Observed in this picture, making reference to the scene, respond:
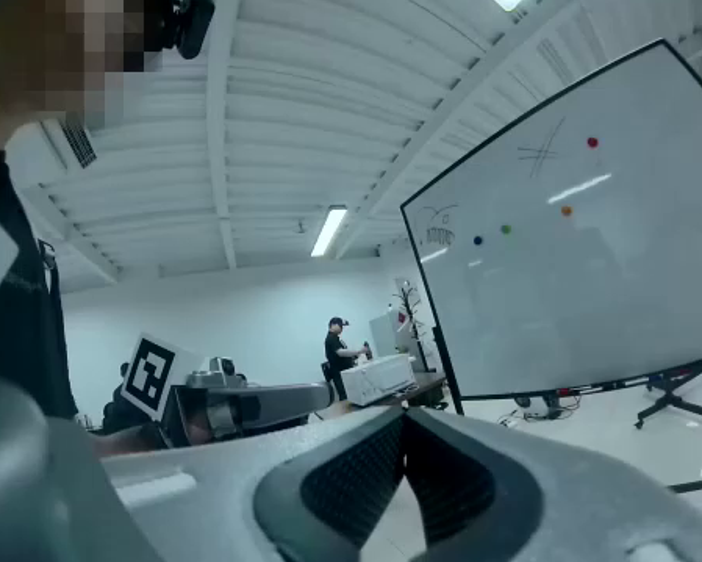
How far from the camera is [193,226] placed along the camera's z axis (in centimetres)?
272.9

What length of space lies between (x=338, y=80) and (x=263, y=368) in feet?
11.702

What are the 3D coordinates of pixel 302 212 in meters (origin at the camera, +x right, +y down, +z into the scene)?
(-0.659, -0.908, 3.155)

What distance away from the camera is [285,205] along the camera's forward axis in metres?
2.942

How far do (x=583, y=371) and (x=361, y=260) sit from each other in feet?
13.920

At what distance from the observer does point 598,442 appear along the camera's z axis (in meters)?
0.871

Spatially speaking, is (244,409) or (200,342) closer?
(244,409)

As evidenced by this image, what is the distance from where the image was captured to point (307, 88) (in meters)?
1.536

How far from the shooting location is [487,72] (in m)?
1.302

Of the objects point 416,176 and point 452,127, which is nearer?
point 452,127

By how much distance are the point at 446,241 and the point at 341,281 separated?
11.478ft

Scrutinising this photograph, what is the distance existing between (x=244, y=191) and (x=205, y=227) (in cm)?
77.0

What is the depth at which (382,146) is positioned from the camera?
7.360ft

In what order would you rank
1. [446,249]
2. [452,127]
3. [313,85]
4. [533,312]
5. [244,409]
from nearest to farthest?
[244,409] < [533,312] < [446,249] < [313,85] < [452,127]

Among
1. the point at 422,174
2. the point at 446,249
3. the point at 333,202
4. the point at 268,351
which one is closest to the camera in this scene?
the point at 446,249

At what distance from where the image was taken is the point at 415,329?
3300mm

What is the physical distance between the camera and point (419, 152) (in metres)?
2.138

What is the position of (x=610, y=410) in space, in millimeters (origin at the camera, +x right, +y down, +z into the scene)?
(2007, 1069, 1027)

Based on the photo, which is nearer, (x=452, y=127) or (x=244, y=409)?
(x=244, y=409)

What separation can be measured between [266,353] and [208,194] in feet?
7.518

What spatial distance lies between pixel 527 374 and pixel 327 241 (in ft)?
9.448

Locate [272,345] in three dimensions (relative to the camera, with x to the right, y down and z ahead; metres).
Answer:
(-1.213, 0.962, 3.597)

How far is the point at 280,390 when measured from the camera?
7.83 inches
